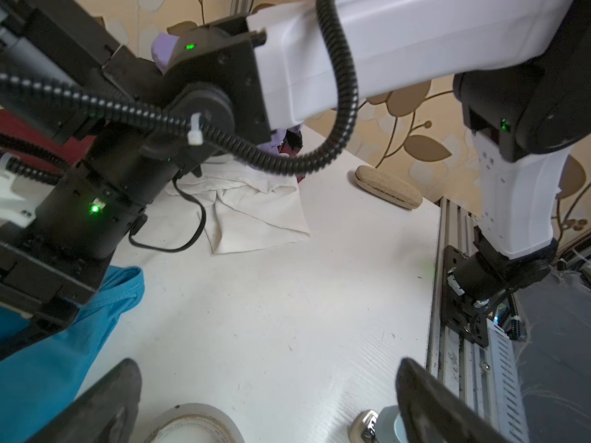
- gripper lateral delta to the tape roll at (x=192, y=414): Left: 0.059 metres
- jaw tips to the tape roll at (x=192, y=414) forward along the gripper's pointing direction: 0.056 metres
- gripper-frame up/down to the tape roll at (x=192, y=414): Down: 0.125 metres
